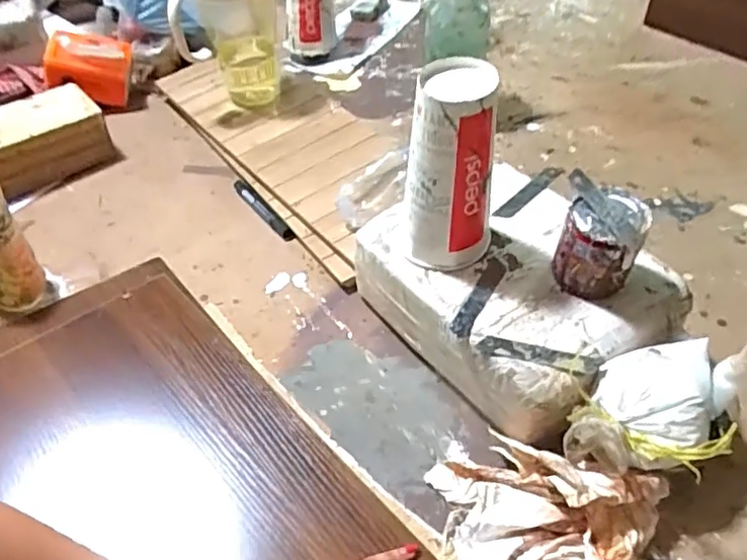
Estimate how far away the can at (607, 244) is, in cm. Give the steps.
Edges: (620, 190), (576, 296)
True size ≈ 9.8 cm
Size in pixels = √((620 − 576)² + (296 − 190)²) = 115 px
Focal length ≈ 630 px
Distance from the camera = focal length × true size ÷ size in pixels = 630 × 9.8 ÷ 115 = 53.7 cm
